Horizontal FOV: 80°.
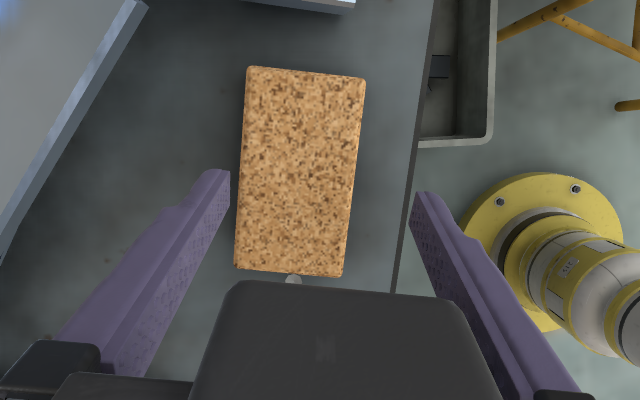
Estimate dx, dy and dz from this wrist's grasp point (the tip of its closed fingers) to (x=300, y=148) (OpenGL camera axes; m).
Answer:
(-0.011, 0.026, -0.033)

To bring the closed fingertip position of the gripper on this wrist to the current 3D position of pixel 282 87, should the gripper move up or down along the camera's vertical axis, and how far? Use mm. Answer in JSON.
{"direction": "up", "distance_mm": 56}

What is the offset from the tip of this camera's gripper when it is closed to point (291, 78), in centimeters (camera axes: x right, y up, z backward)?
(-1.5, 6.1, -2.6)

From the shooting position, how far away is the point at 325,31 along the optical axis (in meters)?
0.218

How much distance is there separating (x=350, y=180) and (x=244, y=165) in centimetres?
5.7

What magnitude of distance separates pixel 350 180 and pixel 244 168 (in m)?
0.057

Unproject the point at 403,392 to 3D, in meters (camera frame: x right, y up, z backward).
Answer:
(0.008, -0.019, -0.037)

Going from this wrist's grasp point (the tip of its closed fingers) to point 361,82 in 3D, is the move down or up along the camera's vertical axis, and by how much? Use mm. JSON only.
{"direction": "up", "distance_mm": 59}

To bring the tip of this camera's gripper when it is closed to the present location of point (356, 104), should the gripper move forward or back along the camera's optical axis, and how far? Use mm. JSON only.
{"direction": "forward", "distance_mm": 29}

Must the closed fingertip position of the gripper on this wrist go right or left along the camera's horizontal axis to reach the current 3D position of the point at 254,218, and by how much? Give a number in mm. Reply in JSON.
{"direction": "left", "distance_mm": 36}

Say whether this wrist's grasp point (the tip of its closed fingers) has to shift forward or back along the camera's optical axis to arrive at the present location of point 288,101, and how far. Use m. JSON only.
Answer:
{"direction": "forward", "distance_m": 0.028}

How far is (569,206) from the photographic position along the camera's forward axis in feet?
3.079

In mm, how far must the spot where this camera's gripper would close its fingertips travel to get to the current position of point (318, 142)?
44

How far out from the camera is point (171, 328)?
0.823 feet

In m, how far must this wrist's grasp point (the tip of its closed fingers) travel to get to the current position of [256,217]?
0.054

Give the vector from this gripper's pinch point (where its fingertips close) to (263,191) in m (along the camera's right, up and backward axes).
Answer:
(-0.031, 0.004, -0.037)

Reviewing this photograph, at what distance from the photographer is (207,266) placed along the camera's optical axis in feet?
0.798

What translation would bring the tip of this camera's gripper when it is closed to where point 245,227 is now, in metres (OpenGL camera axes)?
(-0.041, -0.016, -0.040)

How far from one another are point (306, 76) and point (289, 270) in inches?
4.12

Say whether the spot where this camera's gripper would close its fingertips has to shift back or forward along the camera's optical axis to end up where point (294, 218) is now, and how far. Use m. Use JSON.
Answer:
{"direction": "forward", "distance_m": 0.040}
